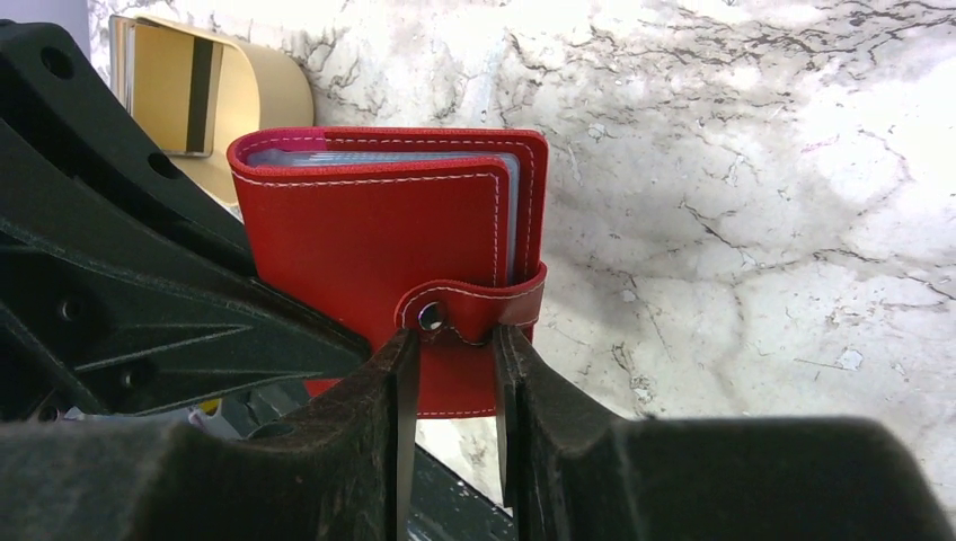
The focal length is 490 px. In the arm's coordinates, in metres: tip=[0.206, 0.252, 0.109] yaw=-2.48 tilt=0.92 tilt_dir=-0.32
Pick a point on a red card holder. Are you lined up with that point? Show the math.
Red card holder: at (380, 237)
Spot straight below the gripper: (459, 333)
Gap right in the image ≈ -0.005 m
Gap up in the image ≈ 0.031 m
Image right, in the arm's axes = (cos(yaw), sin(yaw)) = (cos(-2.48), sin(-2.48)) = (-0.789, -0.614)
Image up, in the arm's axes = (-sin(yaw), cos(yaw)) = (0.614, -0.789)
Move = gap right · image right + gap up · image up = -0.005 · (-0.789, -0.614) + 0.031 · (0.614, -0.789) = (0.023, -0.021) m
New position = tip + move = (0.206, 0.252) + (0.023, -0.021) = (0.229, 0.231) m
Distance to move = √(0.023² + (-0.021)²) = 0.031 m
Lined up (within 0.02 m)? 0.031 ≥ 0.02, so no
